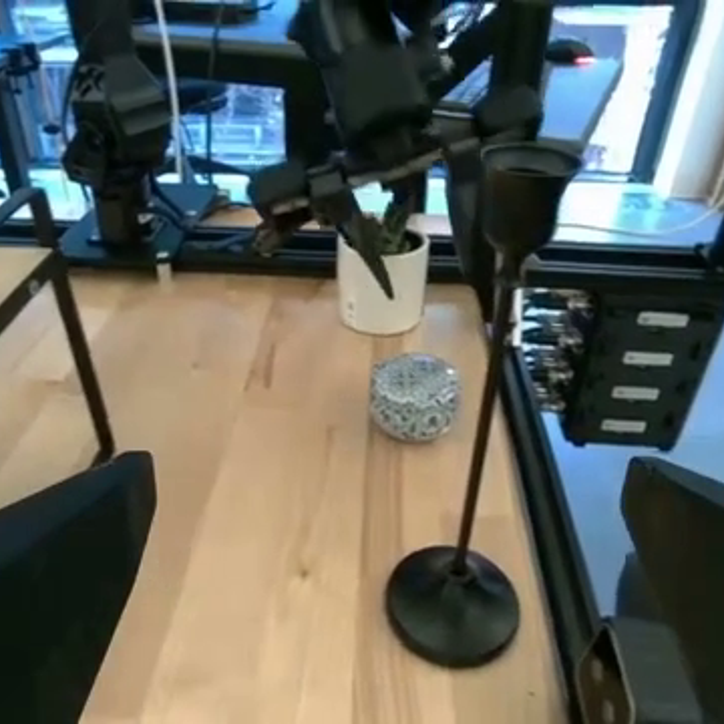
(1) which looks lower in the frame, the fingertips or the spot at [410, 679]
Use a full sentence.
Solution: In the frame, the spot at [410, 679] appears lower than the fingertips.
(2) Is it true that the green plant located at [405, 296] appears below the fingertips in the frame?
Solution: No.
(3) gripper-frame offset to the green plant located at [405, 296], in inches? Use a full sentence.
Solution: Measured from the fingertips in the end effector's frame, the green plant located at [405, 296] lies 2.1 inches to the right, 2.9 inches down and 17.3 inches forward.
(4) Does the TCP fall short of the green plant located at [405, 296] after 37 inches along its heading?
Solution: No
